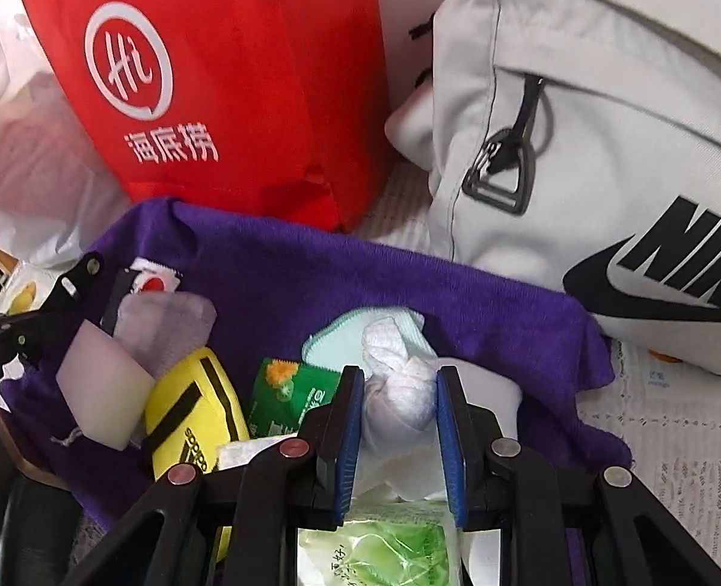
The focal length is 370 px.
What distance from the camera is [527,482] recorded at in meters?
0.062

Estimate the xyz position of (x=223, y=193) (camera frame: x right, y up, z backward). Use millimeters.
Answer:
(-91, 64, -227)

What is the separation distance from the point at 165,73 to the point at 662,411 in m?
0.329

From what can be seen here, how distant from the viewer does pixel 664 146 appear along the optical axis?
0.329ft

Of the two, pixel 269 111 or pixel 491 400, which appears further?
pixel 269 111

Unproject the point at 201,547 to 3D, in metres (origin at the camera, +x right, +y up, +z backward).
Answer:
(-0.034, -0.051, -0.057)

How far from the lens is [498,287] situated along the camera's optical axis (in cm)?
17.0

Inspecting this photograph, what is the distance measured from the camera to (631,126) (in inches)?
4.15

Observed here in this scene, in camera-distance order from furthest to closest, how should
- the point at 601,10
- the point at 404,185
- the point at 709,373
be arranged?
the point at 404,185 > the point at 709,373 > the point at 601,10

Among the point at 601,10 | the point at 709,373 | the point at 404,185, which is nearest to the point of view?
the point at 601,10

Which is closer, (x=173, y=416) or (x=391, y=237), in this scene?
(x=173, y=416)

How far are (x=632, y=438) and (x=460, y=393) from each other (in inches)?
5.12

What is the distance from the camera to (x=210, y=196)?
0.236 m

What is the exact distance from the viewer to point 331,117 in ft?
0.594

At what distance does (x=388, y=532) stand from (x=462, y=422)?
0.187 ft

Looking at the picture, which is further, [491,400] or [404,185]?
[404,185]

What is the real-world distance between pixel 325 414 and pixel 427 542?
6.0 cm

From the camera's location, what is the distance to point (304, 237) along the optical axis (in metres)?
0.211

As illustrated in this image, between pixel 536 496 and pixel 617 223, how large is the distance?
4.73 inches

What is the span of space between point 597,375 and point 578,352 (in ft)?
0.078

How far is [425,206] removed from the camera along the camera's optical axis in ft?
0.849

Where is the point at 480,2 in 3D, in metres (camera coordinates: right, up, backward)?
(0.052, 0.134, -0.125)

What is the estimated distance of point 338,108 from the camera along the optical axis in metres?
0.185
